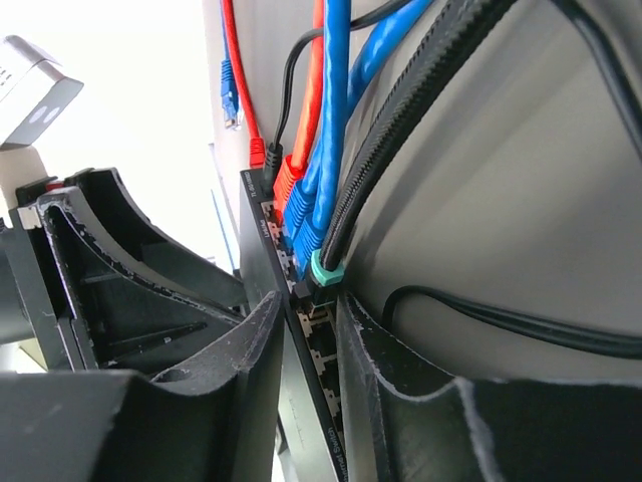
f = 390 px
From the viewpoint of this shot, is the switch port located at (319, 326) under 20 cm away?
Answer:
Yes
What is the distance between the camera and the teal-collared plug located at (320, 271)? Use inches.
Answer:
5.1 in
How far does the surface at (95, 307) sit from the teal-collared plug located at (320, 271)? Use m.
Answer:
0.117 m
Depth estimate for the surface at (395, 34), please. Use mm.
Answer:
89 mm
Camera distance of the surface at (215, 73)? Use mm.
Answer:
365 mm
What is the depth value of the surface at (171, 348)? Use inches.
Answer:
7.7 in
